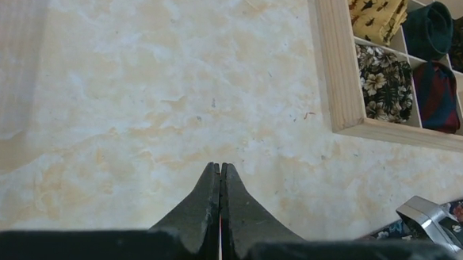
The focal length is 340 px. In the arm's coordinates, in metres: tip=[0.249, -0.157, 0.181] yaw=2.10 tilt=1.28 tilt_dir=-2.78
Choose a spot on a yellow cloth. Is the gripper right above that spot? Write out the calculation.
Yellow cloth: at (379, 5)
Spot straight below the gripper: (127, 214)
Error right in the picture ~ 0.288 m
Error up in the picture ~ 0.278 m
Picture right, in the arm's axes = (cos(yaw), sin(yaw)) = (cos(2.10), sin(2.10)) = (-0.505, 0.863)
Picture up, in the arm's axes = (-sin(yaw), cos(yaw)) = (-0.863, -0.505)
Move = error right * picture right + error up * picture up = 0.288 * (-0.505, 0.863) + 0.278 * (-0.863, -0.505) = (-0.385, 0.108) m
New position = tip + move = (0.249, -0.157) + (-0.385, 0.108) = (-0.136, -0.049) m
Length of the move = sqrt((-0.385)**2 + 0.108**2) = 0.400 m
Lined up (within 0.02 m)? 0.400 >= 0.02, so no
